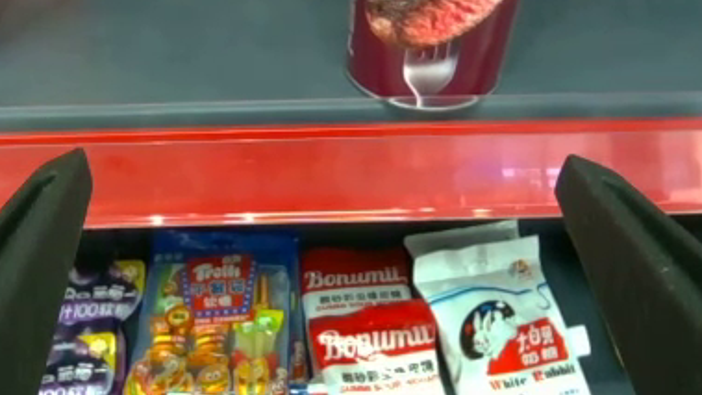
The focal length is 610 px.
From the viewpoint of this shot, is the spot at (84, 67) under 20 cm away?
no

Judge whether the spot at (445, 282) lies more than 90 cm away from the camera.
no

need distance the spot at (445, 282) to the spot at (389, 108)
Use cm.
roughly 41.8 cm

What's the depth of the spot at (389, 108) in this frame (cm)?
roughly 24.6 cm

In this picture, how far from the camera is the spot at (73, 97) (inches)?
roughly 9.6 in

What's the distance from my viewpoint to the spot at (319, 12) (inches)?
roughly 12.3 in

